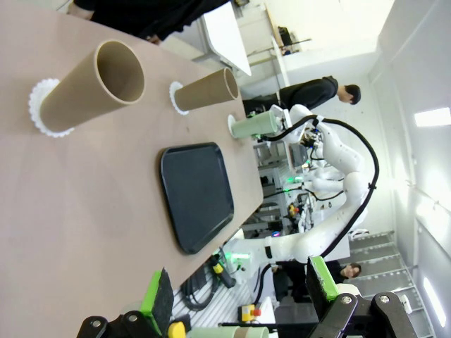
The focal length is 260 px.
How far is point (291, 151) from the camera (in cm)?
243.0
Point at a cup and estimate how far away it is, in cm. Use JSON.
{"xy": [69, 105], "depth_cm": 27.3}
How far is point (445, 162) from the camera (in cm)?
223.6
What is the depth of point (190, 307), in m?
0.782
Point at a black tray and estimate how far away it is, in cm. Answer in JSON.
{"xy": [196, 188], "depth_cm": 68.8}
